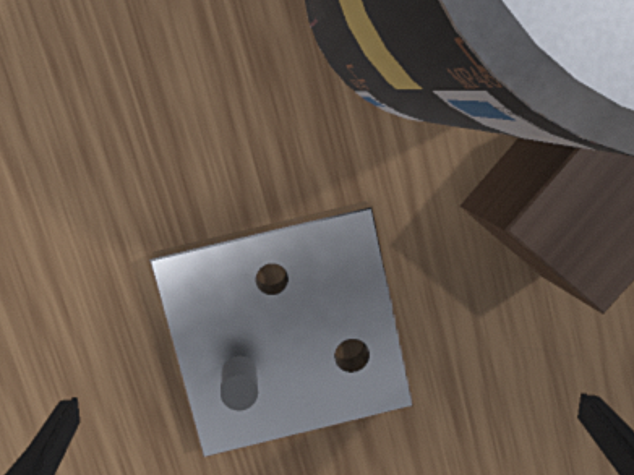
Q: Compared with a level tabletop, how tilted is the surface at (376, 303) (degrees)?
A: 0
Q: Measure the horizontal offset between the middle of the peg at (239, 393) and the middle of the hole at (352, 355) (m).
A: 0.031
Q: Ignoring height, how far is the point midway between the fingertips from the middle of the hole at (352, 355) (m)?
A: 0.013
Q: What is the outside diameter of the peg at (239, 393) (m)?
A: 0.010
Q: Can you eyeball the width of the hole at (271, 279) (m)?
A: 0.009
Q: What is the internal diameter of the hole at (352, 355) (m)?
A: 0.010
